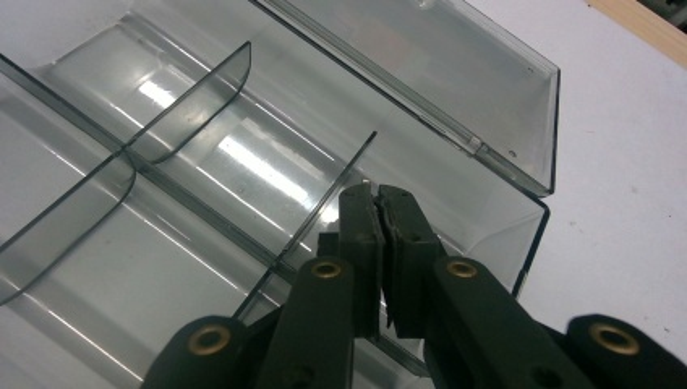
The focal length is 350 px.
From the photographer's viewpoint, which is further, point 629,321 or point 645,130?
point 645,130

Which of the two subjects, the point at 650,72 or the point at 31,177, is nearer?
the point at 31,177

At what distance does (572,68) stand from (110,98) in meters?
0.247

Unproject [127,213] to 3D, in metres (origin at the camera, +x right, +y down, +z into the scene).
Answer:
(-0.076, 0.007, 0.123)

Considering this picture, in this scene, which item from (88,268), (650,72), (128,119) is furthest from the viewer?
(650,72)

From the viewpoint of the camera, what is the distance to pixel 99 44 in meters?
0.144

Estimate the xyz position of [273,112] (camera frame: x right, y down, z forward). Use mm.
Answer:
(-30, -35, 152)

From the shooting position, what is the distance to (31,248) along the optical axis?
0.327ft

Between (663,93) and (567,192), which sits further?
(663,93)

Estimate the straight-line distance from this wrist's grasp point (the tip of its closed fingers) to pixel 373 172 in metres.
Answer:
0.043

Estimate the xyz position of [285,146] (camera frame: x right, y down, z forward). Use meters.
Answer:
(-0.024, -0.020, 0.147)

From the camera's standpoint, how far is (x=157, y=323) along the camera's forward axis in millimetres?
114

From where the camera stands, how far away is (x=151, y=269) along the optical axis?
119 millimetres

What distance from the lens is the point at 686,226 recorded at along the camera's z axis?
0.188 metres

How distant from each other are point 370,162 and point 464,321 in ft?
0.339

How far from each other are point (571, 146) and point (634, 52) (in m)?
0.109

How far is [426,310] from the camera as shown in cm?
7.5

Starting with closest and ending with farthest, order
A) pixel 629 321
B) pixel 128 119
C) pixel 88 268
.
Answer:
1. pixel 88 268
2. pixel 128 119
3. pixel 629 321

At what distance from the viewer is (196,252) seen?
0.124 meters

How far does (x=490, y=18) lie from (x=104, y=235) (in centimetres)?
22.8

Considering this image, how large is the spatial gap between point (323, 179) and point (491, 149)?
0.065m

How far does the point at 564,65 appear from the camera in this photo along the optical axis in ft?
0.697

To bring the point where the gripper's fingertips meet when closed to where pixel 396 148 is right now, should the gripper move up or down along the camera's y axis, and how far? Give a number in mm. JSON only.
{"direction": "up", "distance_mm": 27}

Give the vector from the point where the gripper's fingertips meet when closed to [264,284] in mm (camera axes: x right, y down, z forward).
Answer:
(-35, 24, 8)

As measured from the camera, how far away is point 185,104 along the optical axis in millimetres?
121

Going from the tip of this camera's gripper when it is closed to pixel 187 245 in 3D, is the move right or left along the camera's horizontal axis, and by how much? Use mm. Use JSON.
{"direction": "left", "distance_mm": 64}

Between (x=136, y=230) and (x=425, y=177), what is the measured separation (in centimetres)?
11.6
